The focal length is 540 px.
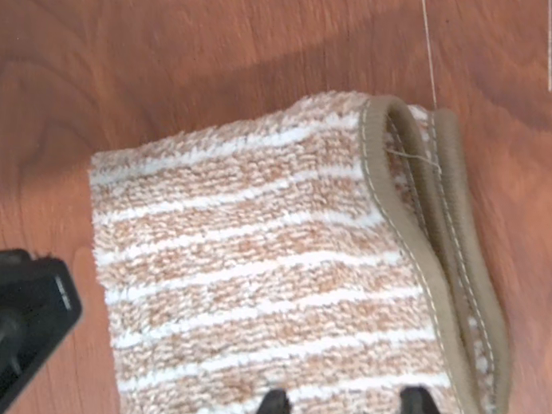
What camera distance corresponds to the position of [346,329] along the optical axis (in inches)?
7.24

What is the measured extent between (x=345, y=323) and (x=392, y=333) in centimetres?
1.6

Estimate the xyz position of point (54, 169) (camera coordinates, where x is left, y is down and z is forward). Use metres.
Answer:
(0.085, -0.016, 0.229)

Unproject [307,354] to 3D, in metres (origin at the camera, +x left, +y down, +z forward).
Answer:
(-0.012, 0.045, 0.189)

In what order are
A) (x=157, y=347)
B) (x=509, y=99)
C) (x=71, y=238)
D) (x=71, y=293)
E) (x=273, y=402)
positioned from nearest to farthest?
1. (x=273, y=402)
2. (x=71, y=293)
3. (x=509, y=99)
4. (x=157, y=347)
5. (x=71, y=238)

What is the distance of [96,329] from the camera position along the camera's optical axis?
22.9cm

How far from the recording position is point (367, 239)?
0.174 meters

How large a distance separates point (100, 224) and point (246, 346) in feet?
0.216

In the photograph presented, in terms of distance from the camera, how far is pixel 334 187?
0.571 feet

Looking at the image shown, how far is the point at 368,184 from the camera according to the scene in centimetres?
16.7

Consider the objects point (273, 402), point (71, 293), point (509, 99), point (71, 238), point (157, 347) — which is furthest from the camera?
point (71, 238)

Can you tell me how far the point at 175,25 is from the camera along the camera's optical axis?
207 mm

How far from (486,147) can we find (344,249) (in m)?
0.059

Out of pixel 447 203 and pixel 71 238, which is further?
pixel 71 238

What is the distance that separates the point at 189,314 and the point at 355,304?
59 mm

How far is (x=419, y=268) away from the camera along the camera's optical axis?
16.7cm

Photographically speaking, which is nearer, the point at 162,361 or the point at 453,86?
the point at 453,86

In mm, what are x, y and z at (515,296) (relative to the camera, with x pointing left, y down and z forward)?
(-82, 28, 179)

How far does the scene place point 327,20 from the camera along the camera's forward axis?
188 millimetres

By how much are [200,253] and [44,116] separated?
0.291ft

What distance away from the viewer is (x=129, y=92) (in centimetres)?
21.5

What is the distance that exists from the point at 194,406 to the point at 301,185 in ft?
0.272

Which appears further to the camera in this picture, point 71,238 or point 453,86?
point 71,238
